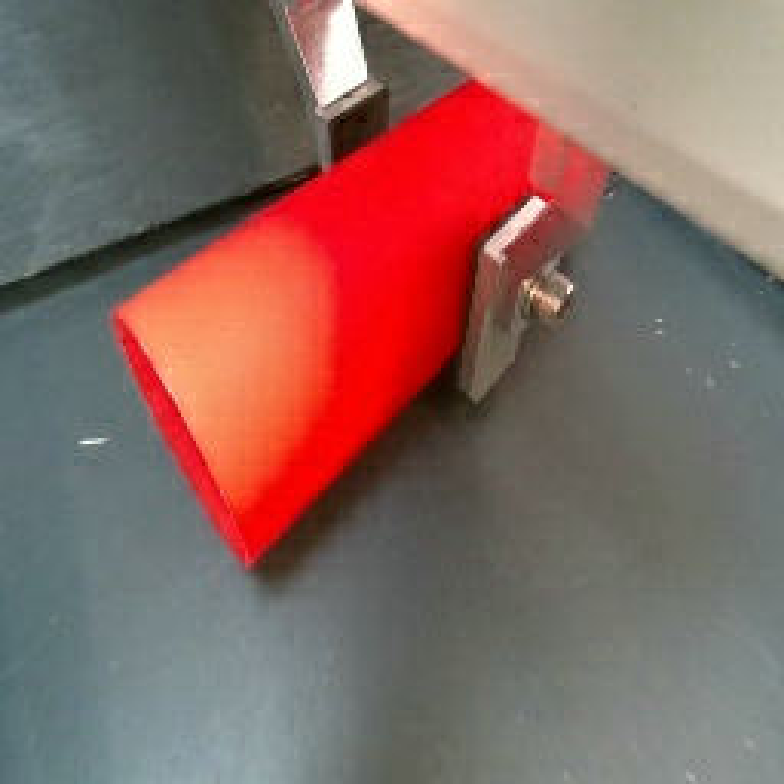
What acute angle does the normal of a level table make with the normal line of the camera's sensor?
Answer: around 38 deg
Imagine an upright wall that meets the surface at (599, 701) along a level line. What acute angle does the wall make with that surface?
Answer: around 90 deg
